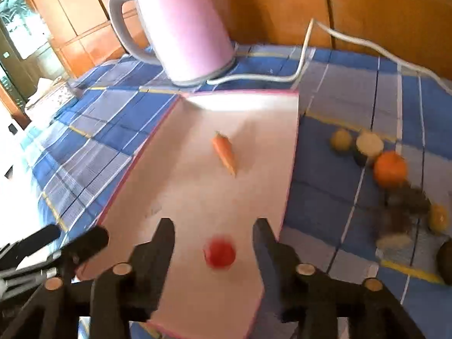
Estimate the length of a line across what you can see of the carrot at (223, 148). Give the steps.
True size ≈ 5.2 cm
Edges: (215, 133), (236, 171)
Apparent size = √((236 − 215)² + (171 − 133)²) = 43 px
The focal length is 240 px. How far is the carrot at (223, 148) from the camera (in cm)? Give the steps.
Distance = focal length × true size ÷ apparent size = 240 × 5.2 ÷ 43 = 29.0 cm
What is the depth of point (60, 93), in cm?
61.8
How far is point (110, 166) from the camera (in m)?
0.351
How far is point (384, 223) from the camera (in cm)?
15.5
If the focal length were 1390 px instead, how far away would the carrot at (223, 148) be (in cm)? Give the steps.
Distance = focal length × true size ÷ apparent size = 1390 × 5.2 ÷ 43 = 168.1 cm
